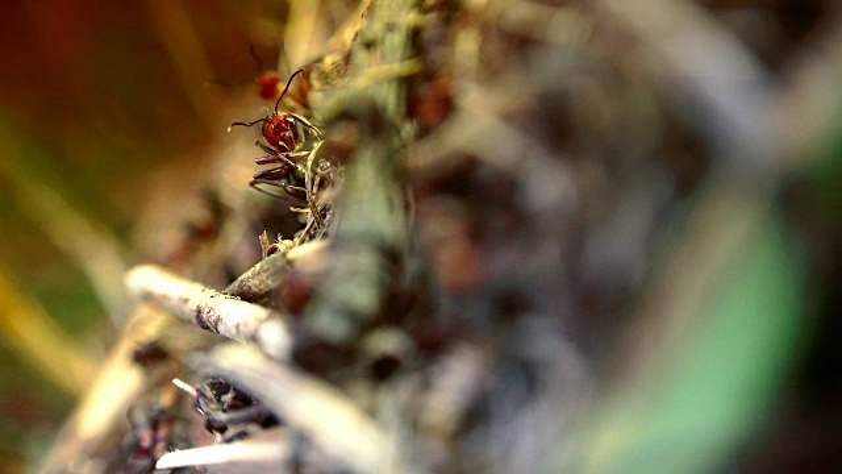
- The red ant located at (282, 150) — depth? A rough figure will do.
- Around 8 cm.
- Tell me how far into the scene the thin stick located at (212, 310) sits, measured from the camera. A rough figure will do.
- Around 8 cm.
